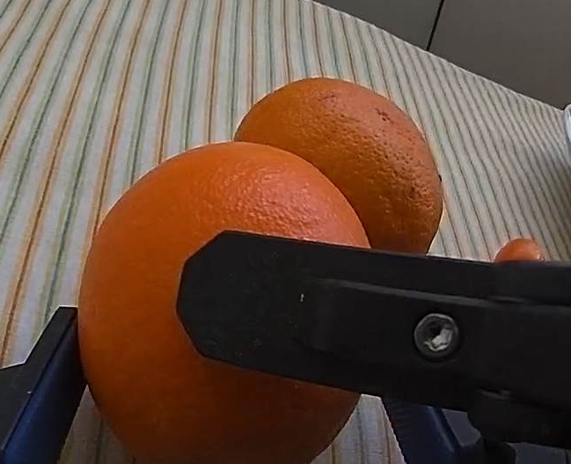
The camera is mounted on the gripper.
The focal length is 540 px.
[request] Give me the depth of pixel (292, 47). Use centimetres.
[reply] Roughly 26.9 cm
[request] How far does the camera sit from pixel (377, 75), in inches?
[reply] Roughly 11.1 in
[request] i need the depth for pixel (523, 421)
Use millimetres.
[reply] Roughly 46 mm
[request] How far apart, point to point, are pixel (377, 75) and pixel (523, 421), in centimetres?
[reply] Roughly 25.8 cm
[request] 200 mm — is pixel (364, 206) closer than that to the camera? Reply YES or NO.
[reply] YES
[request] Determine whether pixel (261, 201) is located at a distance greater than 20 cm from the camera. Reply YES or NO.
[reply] NO
